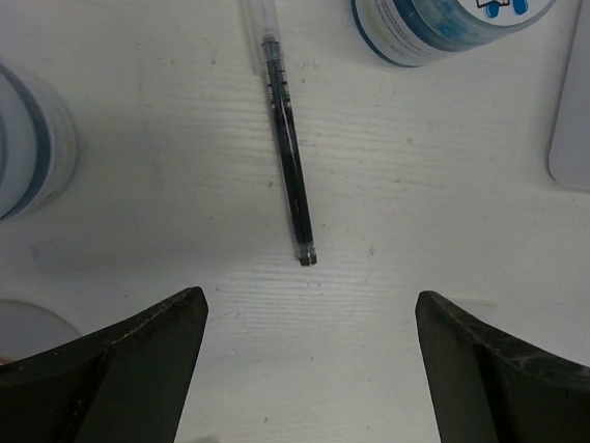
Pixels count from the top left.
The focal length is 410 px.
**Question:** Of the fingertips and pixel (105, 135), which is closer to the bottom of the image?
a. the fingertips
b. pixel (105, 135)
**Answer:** a.

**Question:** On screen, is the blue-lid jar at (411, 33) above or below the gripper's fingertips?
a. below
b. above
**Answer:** b.

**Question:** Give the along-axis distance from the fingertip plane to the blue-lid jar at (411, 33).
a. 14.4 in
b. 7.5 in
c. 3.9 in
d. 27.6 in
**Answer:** c.

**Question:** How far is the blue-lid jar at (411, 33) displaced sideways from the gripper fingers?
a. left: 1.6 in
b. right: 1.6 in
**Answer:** b.

